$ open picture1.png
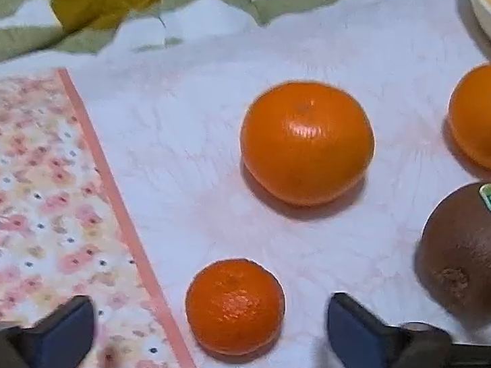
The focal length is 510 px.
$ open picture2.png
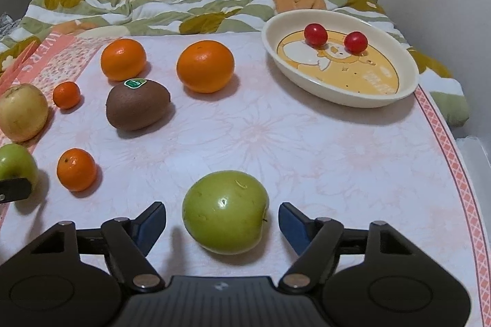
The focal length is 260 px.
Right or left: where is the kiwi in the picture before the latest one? Right
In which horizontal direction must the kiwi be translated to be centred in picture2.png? Right
